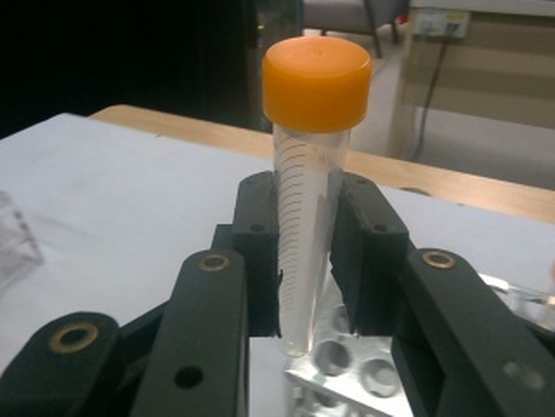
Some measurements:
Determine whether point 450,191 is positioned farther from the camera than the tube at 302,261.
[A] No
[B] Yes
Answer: [B] Yes
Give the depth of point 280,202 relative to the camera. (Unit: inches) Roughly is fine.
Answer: 3 in
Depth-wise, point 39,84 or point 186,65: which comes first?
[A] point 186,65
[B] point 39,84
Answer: [B] point 39,84
